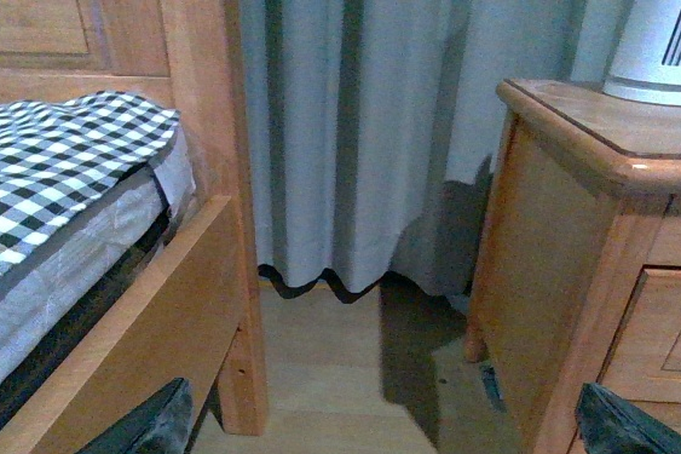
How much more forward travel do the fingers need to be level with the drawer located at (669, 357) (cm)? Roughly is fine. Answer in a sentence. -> Projected onto the approach axis, the distance from the fingertips to the drawer located at (669, 357) comes to 27 centimeters.
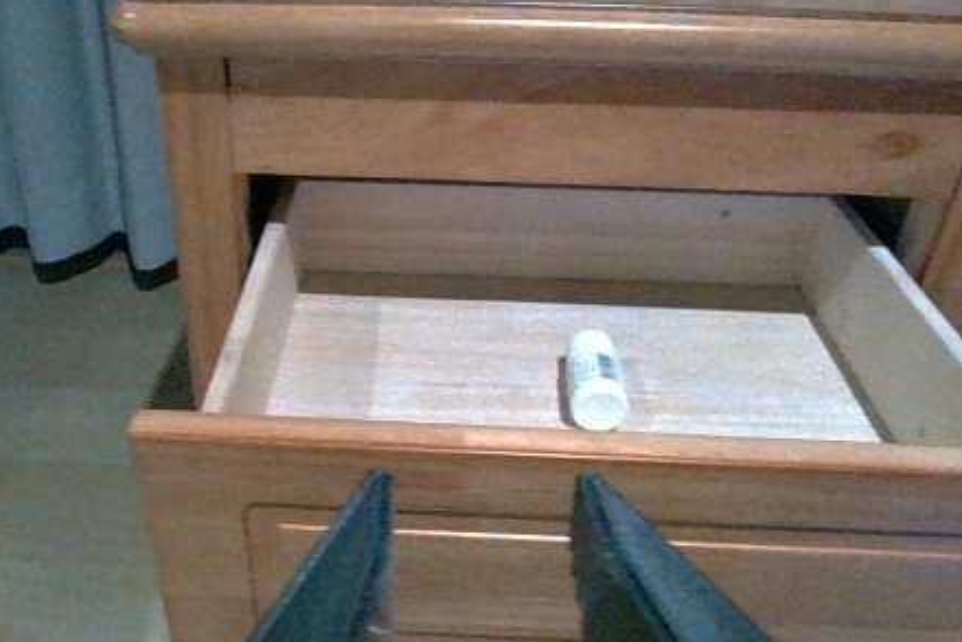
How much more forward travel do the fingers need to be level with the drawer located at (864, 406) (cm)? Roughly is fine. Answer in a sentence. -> Projected onto the approach axis, the distance from the fingertips to the drawer located at (864, 406) comes to 30 centimeters.
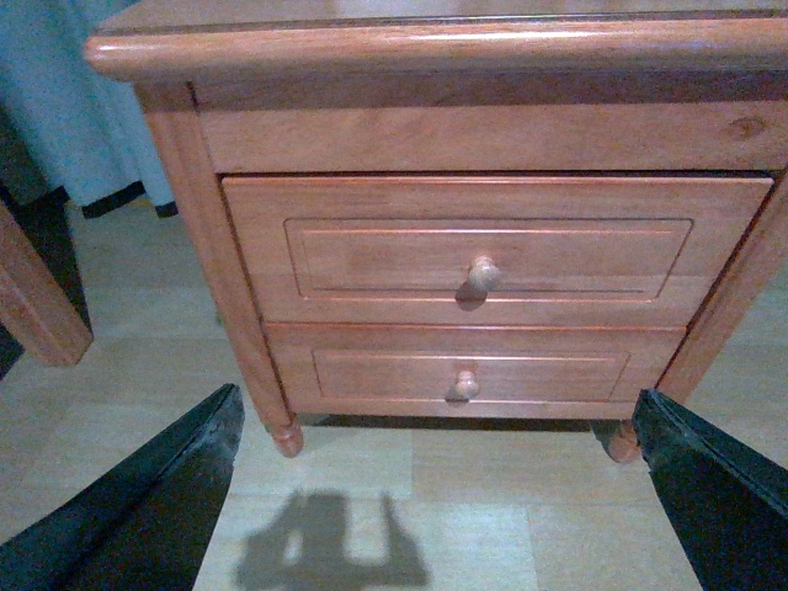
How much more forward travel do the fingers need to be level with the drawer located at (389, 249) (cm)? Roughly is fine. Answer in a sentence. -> Projected onto the approach axis, the distance from the fingertips to the drawer located at (389, 249) comes to 26 centimeters.
